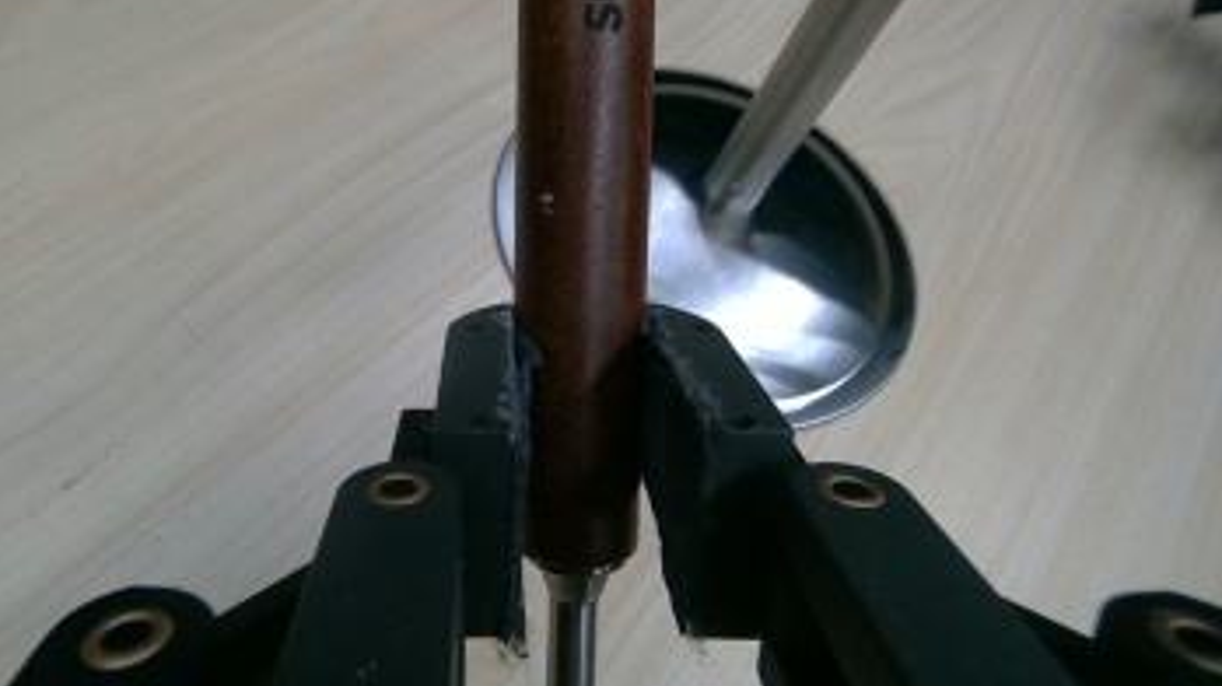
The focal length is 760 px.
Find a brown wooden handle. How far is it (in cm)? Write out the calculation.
Position in the image: (586, 19)
Edges: (517, 233), (646, 237)
Size in pixels = sqrt((646 - 517)^2 + (237 - 233)^2) = 129 px
True size: about 1.6 cm
Depth = focal length * true size / size in pixels = 760 * 1.6 / 129 = 9.4 cm
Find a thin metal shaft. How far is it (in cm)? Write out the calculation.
Position in the image: (817, 71)
Edges: (793, 33), (848, 71)
Size in pixels = sqrt((848 - 793)^2 + (71 - 33)^2) = 67 px
True size: about 1.7 cm
Depth = focal length * true size / size in pixels = 760 * 1.7 / 67 = 19.3 cm
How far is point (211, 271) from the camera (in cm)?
21.6
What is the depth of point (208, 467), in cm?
18.9
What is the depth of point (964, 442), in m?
0.237
